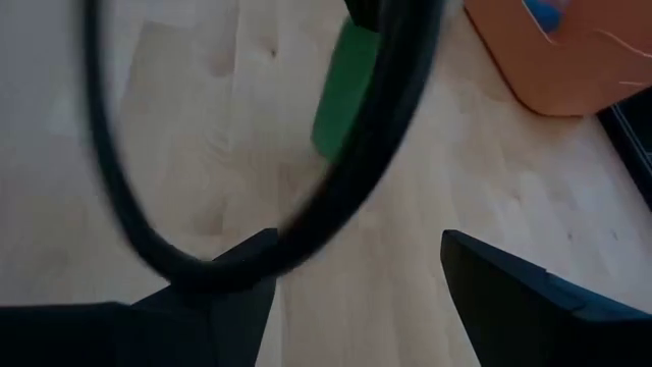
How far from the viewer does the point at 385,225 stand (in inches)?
11.41

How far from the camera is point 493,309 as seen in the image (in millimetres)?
78

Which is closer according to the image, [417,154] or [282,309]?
[282,309]

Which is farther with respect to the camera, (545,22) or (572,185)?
(545,22)

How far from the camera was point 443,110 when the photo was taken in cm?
38.5

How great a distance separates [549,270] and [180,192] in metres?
0.35

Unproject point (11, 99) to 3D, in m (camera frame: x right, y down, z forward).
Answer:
(-0.234, -0.063, 0.242)

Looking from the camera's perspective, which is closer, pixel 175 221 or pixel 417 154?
pixel 175 221

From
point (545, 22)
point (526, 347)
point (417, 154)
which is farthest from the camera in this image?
point (545, 22)

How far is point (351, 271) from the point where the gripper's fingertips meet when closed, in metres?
0.16

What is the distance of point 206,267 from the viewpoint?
72 millimetres

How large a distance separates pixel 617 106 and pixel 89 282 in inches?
25.77

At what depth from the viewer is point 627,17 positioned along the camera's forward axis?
17.69 inches

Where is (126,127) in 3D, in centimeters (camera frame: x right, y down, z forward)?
(-15.9, -4.5, 25.9)

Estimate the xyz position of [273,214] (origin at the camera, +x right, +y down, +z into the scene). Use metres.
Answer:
(-0.044, 0.023, 0.264)

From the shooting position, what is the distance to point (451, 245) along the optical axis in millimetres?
98

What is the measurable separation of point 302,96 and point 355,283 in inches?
7.33

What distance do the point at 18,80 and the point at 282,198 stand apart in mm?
220

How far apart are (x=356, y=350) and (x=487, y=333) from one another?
0.571 ft

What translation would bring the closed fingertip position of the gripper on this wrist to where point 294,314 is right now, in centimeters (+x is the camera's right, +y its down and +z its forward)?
(-3.4, 7.2, 12.4)

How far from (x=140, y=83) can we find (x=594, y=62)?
1.502 feet

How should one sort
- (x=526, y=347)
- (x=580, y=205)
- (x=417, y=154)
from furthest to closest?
(x=580, y=205) > (x=417, y=154) > (x=526, y=347)

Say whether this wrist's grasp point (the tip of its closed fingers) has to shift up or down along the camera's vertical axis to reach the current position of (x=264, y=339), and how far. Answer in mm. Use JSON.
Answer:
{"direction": "down", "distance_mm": 84}

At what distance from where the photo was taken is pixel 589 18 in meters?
0.49

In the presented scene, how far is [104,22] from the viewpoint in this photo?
0.30 metres

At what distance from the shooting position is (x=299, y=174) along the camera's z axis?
11.32 inches

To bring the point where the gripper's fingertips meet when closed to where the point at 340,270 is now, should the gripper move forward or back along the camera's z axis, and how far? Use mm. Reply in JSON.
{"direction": "forward", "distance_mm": 149}
